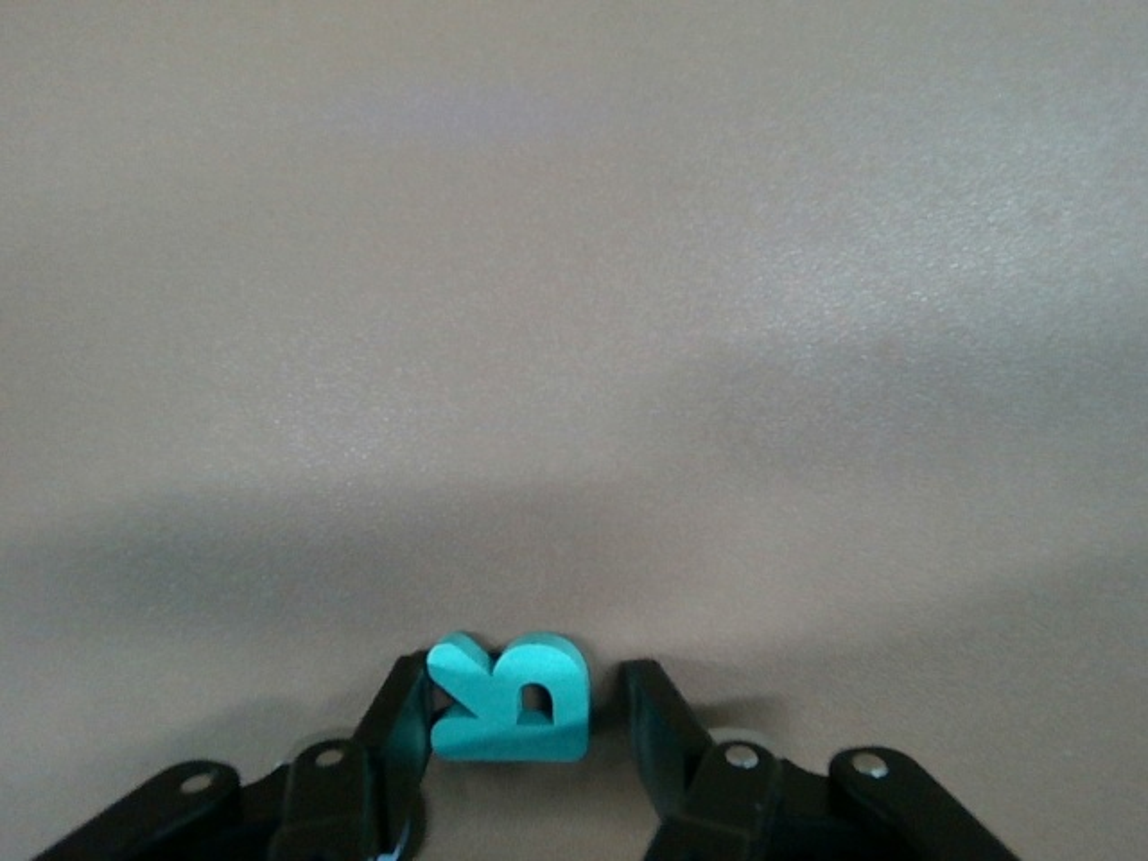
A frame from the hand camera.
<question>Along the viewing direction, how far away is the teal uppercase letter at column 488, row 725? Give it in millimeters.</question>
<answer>Approx. 148 millimeters.</answer>
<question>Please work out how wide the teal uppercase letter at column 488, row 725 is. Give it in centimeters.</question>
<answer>Approx. 2.9 centimeters.</answer>
